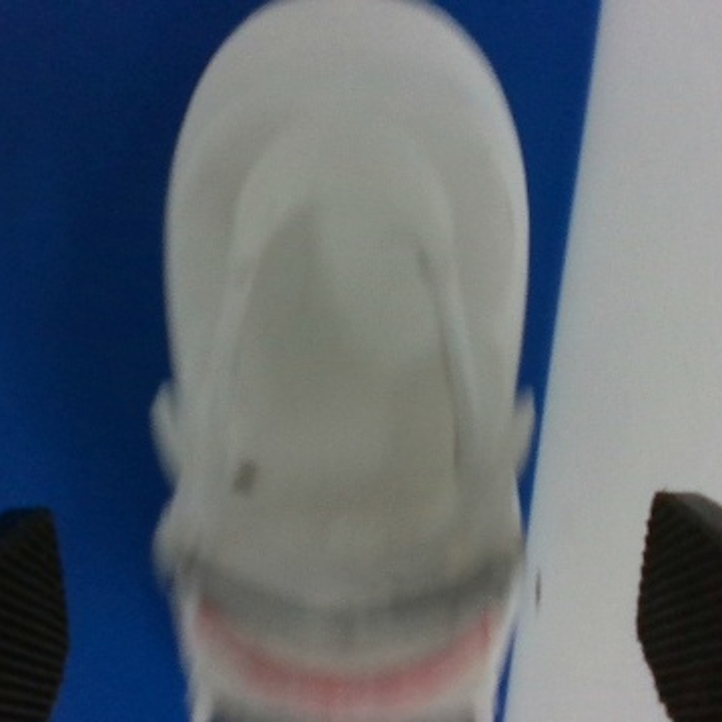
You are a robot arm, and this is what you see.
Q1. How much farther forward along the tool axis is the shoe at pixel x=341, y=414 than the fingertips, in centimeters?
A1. Around 2.5 cm

